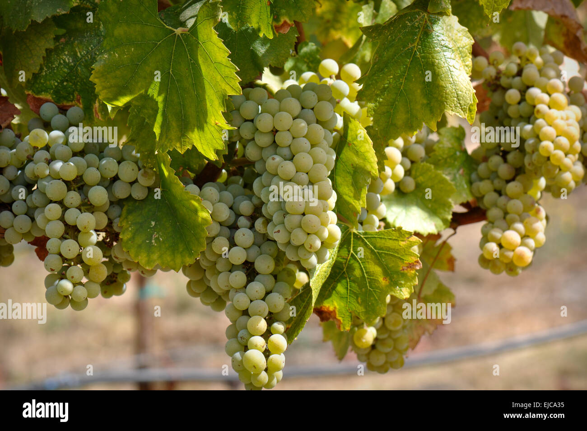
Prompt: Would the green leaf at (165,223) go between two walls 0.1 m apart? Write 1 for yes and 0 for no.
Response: 1

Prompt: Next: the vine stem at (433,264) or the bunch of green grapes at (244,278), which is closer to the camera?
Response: bunch of green grapes

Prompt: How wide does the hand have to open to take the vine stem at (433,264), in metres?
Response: 0.003

